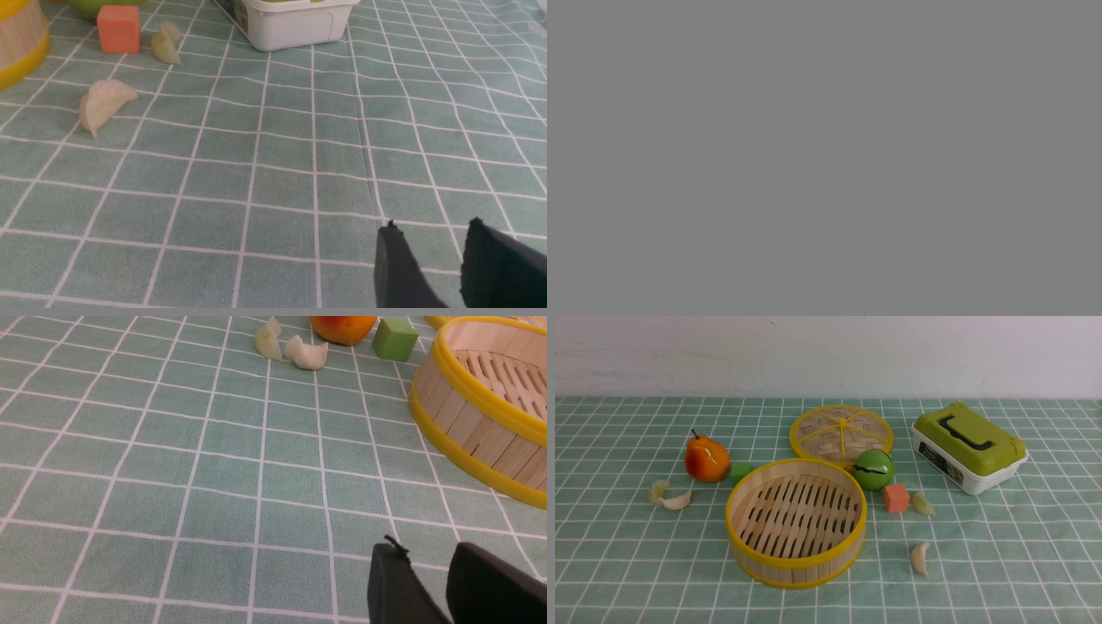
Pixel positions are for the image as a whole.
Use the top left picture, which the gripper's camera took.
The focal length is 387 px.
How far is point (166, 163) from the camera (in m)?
0.29
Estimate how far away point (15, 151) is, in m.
0.28
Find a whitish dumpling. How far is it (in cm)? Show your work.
Location: (105, 102)
Edges: (80, 123), (123, 82)
Span in the image = √((123 - 80)² + (123 - 82)²) = 59 px
True span ≈ 4.9 cm
Depth = focal length × true span / span in the image = 387 × 4.9 / 59 = 32.1 cm
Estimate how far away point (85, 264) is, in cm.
22.4
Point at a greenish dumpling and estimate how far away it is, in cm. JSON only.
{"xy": [167, 42], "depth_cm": 38.9}
